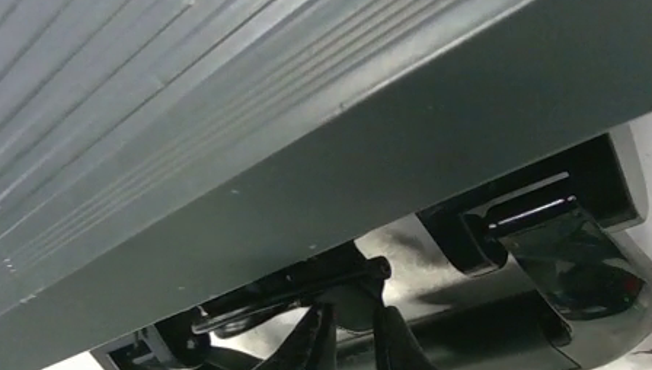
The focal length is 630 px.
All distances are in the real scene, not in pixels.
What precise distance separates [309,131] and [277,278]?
0.248 ft

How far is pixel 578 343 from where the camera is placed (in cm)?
12.8

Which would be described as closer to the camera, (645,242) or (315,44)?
(315,44)

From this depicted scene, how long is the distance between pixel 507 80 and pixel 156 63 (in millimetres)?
38

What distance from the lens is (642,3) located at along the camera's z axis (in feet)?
0.152

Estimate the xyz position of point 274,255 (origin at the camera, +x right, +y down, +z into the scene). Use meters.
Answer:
(-0.006, 0.009, 0.080)

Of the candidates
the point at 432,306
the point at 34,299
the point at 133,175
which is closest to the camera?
the point at 133,175

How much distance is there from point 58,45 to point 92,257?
1.07 inches

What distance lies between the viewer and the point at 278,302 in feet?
0.436

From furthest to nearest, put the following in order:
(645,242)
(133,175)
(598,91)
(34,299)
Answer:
(645,242), (34,299), (133,175), (598,91)

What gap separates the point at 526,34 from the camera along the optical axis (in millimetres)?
50

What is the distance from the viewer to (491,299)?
0.162 metres

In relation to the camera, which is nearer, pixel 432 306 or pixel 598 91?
pixel 598 91

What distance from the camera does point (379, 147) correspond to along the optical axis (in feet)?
0.205

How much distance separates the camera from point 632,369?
0.478 ft

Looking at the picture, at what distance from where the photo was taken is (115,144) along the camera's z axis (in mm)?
79

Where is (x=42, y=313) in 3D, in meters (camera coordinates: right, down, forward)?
(-0.045, 0.021, 0.102)

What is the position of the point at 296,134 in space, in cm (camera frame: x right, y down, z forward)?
(-0.3, -0.5, 6.3)

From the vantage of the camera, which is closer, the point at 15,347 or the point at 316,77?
the point at 316,77

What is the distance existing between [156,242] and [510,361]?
9.3cm

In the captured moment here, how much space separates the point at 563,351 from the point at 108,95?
0.106 metres

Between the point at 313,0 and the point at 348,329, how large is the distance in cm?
10.5

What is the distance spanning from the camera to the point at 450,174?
0.210ft
